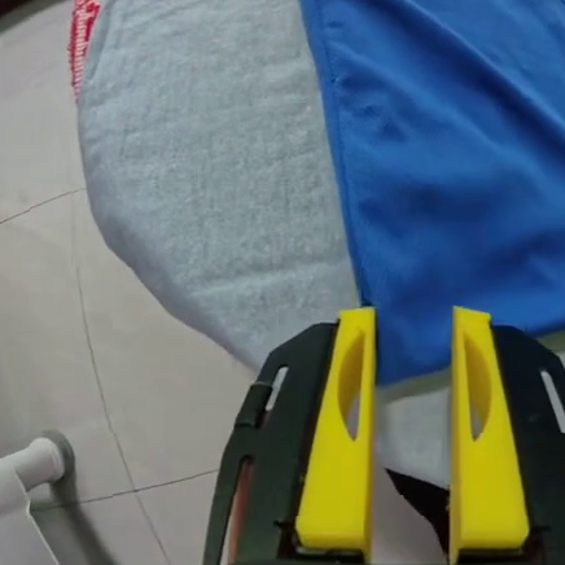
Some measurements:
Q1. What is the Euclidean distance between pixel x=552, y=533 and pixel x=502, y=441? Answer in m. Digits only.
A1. 0.024

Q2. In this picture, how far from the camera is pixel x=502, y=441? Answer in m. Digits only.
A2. 0.063

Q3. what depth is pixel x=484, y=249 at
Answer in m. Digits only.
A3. 0.190

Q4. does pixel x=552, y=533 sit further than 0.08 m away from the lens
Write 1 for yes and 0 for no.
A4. 0

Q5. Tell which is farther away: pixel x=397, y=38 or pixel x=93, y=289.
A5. pixel x=93, y=289

